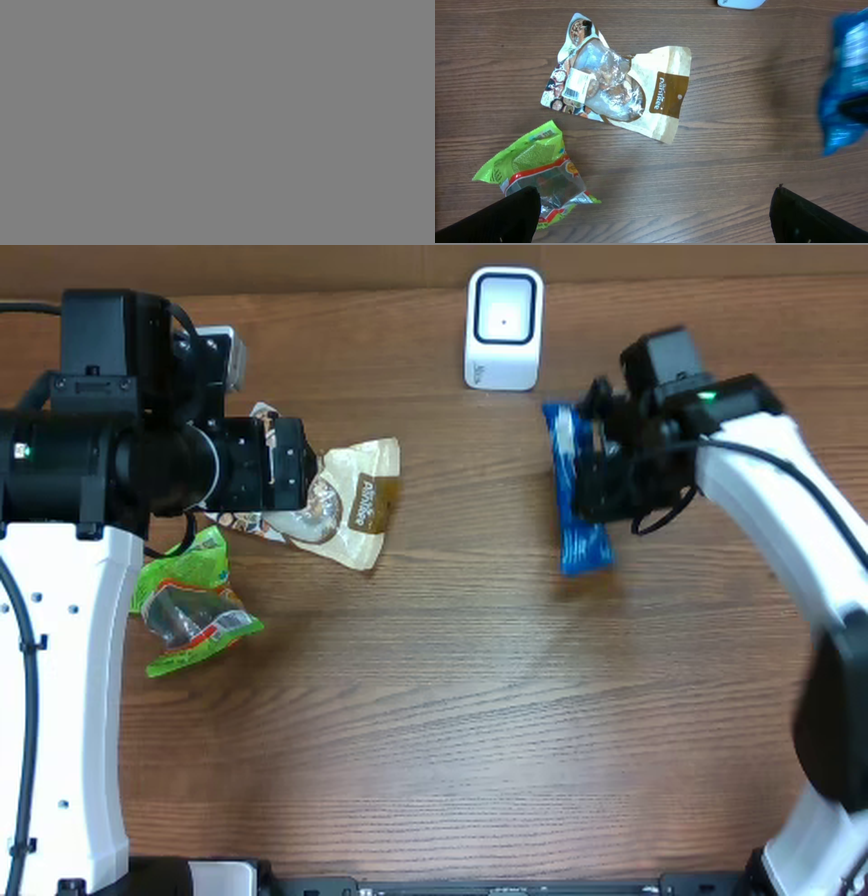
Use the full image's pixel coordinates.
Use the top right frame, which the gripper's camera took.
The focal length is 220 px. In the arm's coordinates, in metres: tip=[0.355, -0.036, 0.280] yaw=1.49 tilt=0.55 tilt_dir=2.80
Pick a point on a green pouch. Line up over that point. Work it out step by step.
Green pouch: at (530, 165)
Going straight down, the gripper lands at: (625, 153)
Offset right in the picture ≈ -0.135 m
Offset up in the picture ≈ -0.014 m
Picture right, in the arm's axes = (cos(yaw), sin(yaw)) = (cos(1.49), sin(1.49)) = (0.081, 0.997)
Picture up, in the arm's axes = (-sin(yaw), cos(yaw)) = (-0.997, 0.081)
Move = offset right * picture right + offset up * picture up = -0.135 * (0.081, 0.997) + (-0.014) * (-0.997, 0.081) = (0.003, -0.136) m
Target = tip + move = (0.355, -0.036) + (0.003, -0.136) = (0.358, -0.172) m
Length of the move = sqrt(0.003^2 + (-0.136)^2) = 0.136 m
Lined up to begin with (within 0.02 m)? 0.136 >= 0.02, so no
